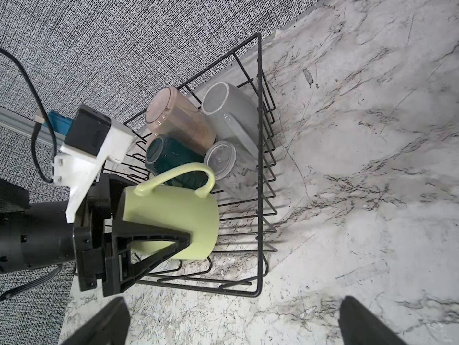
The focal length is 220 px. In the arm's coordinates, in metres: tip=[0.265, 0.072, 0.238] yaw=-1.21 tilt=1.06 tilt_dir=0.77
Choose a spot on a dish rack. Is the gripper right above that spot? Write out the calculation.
Dish rack: at (260, 236)
Spot straight below the gripper: (340, 304)
Offset right in the picture ≈ -0.038 m
Offset up in the picture ≈ 0.058 m
Picture right, in the arm's axes = (cos(yaw), sin(yaw)) = (cos(-1.21), sin(-1.21)) = (0.353, -0.936)
Picture up, in the arm's axes = (-sin(yaw), cos(yaw)) = (0.936, 0.353)
Move = offset right · picture right + offset up · picture up = -0.038 · (0.353, -0.936) + 0.058 · (0.936, 0.353) = (0.041, 0.056) m
New position = tip + move = (0.265, 0.072) + (0.041, 0.056) = (0.306, 0.128) m
Length of the move = √(0.041² + 0.056²) = 0.069 m
Lined up (within 0.02 m)? 0.069 ≥ 0.02, so no
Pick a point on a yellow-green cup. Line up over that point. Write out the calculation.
Yellow-green cup: at (199, 214)
Spot straight below the gripper: (340, 304)
Offset right in the picture ≈ -0.102 m
Offset up in the picture ≈ 0.087 m
Picture right, in the arm's axes = (cos(yaw), sin(yaw)) = (cos(-1.21), sin(-1.21)) = (0.353, -0.936)
Picture up, in the arm's axes = (-sin(yaw), cos(yaw)) = (0.936, 0.353)
Move = offset right · picture right + offset up · picture up = -0.102 · (0.353, -0.936) + 0.087 · (0.936, 0.353) = (0.045, 0.126) m
New position = tip + move = (0.265, 0.072) + (0.045, 0.126) = (0.310, 0.198) m
Length of the move = √(0.045² + 0.126²) = 0.134 m
Lined up before the move (within 0.02 m)? 0.134 ≥ 0.02, so no
